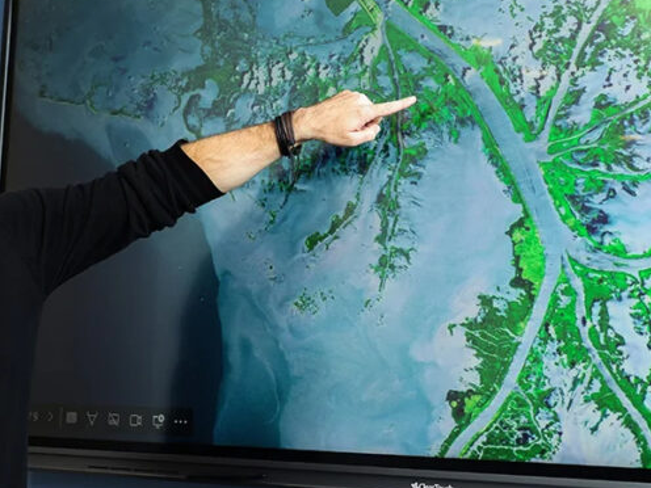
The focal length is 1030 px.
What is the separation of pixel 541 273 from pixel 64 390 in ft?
3.67

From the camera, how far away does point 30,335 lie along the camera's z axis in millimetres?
1764

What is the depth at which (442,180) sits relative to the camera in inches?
73.2

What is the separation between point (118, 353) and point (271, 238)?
1.45 ft

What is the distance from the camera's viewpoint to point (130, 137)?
7.42 feet

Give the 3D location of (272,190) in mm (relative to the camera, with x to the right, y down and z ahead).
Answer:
(-104, -106, 2062)

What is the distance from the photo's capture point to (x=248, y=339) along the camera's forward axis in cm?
207

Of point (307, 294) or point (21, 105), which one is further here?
point (21, 105)

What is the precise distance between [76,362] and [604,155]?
1.24 m

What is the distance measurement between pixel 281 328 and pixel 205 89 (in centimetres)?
53

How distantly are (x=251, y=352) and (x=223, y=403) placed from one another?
0.12m

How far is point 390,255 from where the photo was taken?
1915mm

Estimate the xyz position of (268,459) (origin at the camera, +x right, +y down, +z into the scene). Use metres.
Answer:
(-0.10, 0.41, 2.01)

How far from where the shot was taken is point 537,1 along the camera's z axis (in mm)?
1764

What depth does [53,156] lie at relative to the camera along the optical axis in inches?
94.1

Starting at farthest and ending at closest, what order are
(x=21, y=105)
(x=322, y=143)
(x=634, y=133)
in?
(x=21, y=105) > (x=322, y=143) > (x=634, y=133)

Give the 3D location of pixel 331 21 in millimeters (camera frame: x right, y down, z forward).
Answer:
(11, -436, 2002)

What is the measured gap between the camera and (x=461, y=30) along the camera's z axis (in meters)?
1.84

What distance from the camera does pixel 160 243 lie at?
2212 millimetres

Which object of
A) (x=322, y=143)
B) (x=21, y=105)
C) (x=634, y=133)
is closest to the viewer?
(x=634, y=133)

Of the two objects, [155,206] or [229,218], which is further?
[229,218]

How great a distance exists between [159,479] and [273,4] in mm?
979
